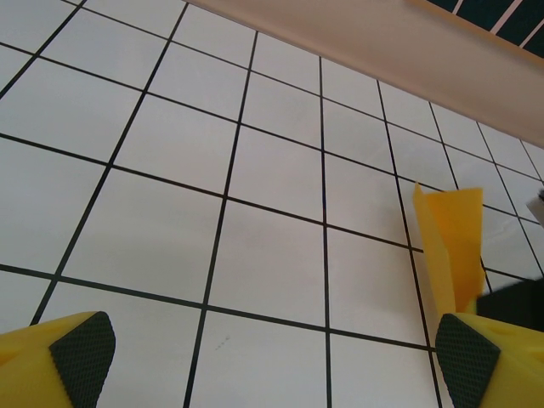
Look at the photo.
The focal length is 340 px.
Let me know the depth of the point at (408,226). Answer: 36.7 cm
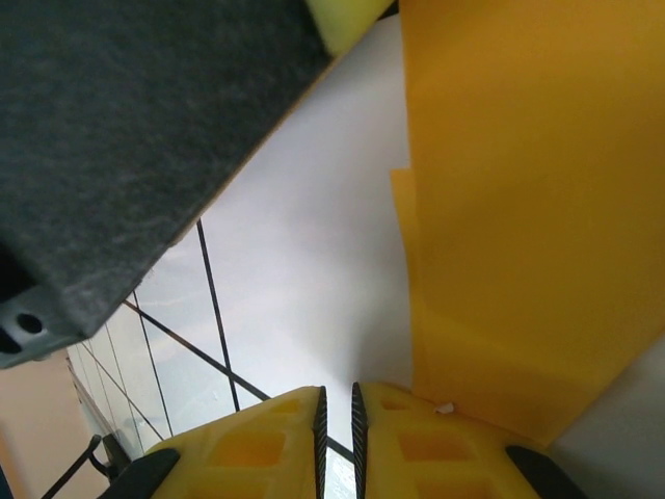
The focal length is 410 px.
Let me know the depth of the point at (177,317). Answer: 18.1 cm
